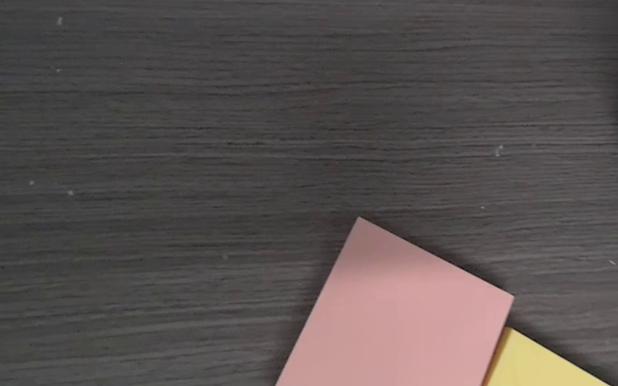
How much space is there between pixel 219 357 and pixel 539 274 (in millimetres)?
144

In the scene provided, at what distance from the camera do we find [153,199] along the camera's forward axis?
8.94 inches

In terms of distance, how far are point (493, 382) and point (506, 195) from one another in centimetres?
8.1

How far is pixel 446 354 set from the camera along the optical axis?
0.615 ft

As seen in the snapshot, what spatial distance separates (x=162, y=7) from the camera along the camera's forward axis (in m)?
0.247

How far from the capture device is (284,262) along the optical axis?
0.215 metres

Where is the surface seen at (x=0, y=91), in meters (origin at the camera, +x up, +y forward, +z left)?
(0.039, 0.245, 0.121)

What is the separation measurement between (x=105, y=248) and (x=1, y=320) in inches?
1.66

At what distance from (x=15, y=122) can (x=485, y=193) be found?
20.2cm

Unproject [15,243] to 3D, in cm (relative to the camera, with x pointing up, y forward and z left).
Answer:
(-2.0, 22.9, 11.0)

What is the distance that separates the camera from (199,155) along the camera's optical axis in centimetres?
22.9

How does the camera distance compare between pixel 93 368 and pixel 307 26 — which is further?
pixel 307 26

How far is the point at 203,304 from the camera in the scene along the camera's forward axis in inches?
8.46

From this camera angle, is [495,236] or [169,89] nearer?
[495,236]

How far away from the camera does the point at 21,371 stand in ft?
0.712

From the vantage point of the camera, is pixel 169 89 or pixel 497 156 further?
pixel 169 89

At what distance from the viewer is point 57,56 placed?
246mm

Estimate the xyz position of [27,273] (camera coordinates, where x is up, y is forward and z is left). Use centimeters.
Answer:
(-3.1, 22.6, 10.4)

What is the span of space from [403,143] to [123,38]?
0.431ft

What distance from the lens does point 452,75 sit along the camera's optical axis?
225 millimetres

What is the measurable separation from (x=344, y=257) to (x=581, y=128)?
0.437 feet
